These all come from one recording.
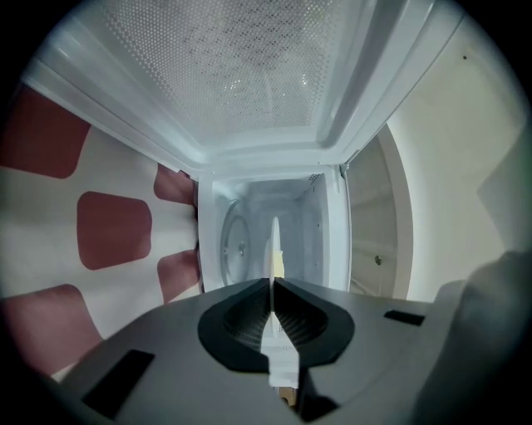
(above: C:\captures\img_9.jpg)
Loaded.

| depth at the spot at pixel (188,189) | 19.1 centimetres |
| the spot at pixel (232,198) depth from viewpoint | 27.6 centimetres |
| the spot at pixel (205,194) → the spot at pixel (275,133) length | 13.9 centimetres |
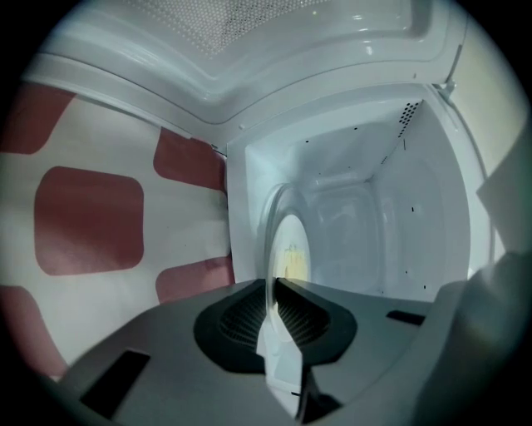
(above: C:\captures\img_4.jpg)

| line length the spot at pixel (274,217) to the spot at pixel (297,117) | 10.4 centimetres |
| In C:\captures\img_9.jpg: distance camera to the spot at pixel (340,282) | 16.2 centimetres |
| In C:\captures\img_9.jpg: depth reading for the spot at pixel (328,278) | 17.1 centimetres |
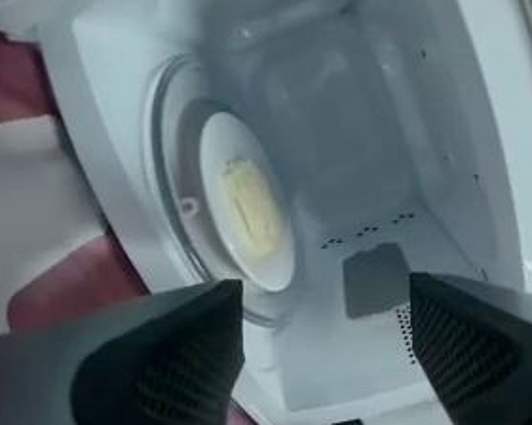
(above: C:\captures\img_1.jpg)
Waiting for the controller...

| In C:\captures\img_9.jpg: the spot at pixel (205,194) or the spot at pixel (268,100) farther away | The spot at pixel (205,194) |
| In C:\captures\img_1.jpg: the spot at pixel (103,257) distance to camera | 17.2 centimetres |
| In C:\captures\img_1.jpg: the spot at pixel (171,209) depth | 16.9 centimetres |
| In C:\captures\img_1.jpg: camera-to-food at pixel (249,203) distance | 24.4 centimetres |
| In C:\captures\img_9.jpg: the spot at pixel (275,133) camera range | 11.5 centimetres |
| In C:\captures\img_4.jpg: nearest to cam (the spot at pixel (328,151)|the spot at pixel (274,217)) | The spot at pixel (274,217) |
